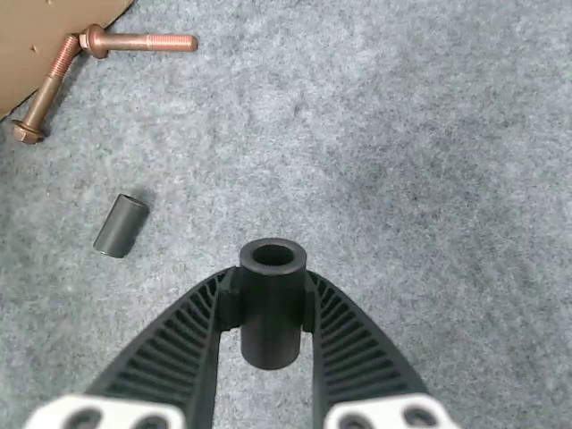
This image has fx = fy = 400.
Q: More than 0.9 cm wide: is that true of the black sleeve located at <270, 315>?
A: Yep
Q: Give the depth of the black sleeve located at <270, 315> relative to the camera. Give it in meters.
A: 0.119 m
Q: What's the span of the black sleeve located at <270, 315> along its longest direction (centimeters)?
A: 4.2 cm
